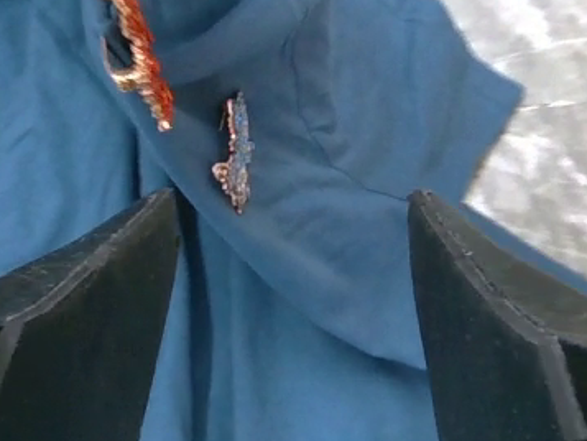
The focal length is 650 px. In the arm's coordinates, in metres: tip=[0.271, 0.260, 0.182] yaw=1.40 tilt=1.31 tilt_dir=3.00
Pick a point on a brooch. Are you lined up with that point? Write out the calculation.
Brooch: at (142, 79)
Spot straight below the gripper: (334, 301)
Offset right in the picture ≈ -0.033 m
Offset up in the picture ≈ 0.028 m
Picture right, in the arm's axes = (cos(yaw), sin(yaw)) = (cos(1.40), sin(1.40)) = (0.170, 0.985)
Picture up, in the arm's axes = (-sin(yaw), cos(yaw)) = (-0.985, 0.170)
Move = offset right * picture right + offset up * picture up = -0.033 * (0.170, 0.985) + 0.028 * (-0.985, 0.170) = (-0.033, -0.028) m
New position = tip + move = (0.271, 0.260) + (-0.033, -0.028) = (0.238, 0.232) m
Length of the move = sqrt((-0.033)^2 + (-0.028)^2) = 0.043 m
Lined up (within 0.02 m)? 0.043 >= 0.02, so no
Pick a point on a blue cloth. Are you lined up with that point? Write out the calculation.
Blue cloth: at (291, 408)
Spot straight below the gripper: (334, 301)
Offset right in the picture ≈ -0.022 m
Offset up in the picture ≈ -0.039 m
Picture right, in the arm's axes = (cos(yaw), sin(yaw)) = (cos(1.40), sin(1.40)) = (0.170, 0.985)
Picture up, in the arm's axes = (-sin(yaw), cos(yaw)) = (-0.985, 0.170)
Move = offset right * picture right + offset up * picture up = -0.022 * (0.170, 0.985) + (-0.039) * (-0.985, 0.170) = (0.035, -0.028) m
New position = tip + move = (0.271, 0.260) + (0.035, -0.028) = (0.306, 0.232) m
Length of the move = sqrt(0.035^2 + (-0.028)^2) = 0.045 m
Lined up (within 0.02 m)? 0.045 >= 0.02, so no
